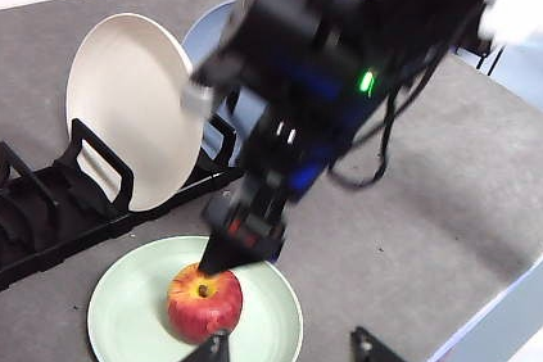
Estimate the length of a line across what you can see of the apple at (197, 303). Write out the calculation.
Actual span ≈ 6.7 cm
Endpoints: (167, 303), (241, 303)
Span in pixels = 241 - 167 = 74 px
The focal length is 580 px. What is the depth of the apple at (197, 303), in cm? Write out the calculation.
Depth = focal length × actual span / span in pixels = 580 × 6.7 / 74 = 52.5 cm
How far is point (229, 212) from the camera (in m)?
0.426
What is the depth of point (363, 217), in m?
0.725
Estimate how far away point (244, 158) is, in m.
0.406
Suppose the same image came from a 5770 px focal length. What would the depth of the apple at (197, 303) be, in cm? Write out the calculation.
Depth = focal length × actual span / span in pixels = 5770 × 6.7 / 74 = 522.4 cm
